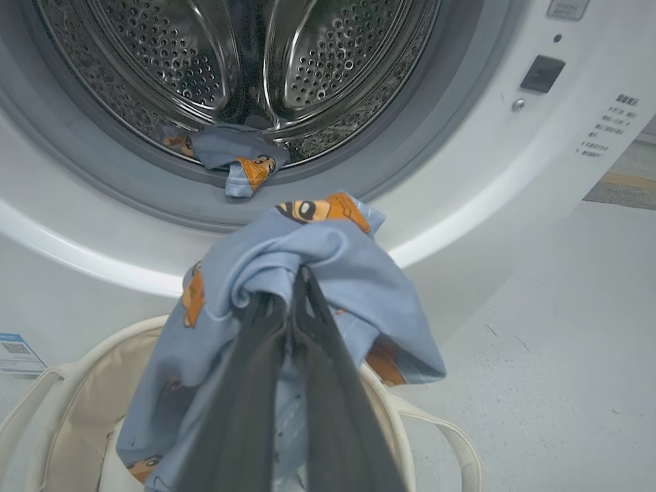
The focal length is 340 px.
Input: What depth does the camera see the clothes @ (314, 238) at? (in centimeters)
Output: It's about 10.0 cm away.
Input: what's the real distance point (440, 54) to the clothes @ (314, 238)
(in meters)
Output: They're about 0.208 m apart.
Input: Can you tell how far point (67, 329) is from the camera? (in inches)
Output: 12.9 in or so.
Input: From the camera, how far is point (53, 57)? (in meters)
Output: Close to 0.217 m.
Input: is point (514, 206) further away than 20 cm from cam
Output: yes
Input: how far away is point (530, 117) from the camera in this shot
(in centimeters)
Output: It's about 25.4 cm away.
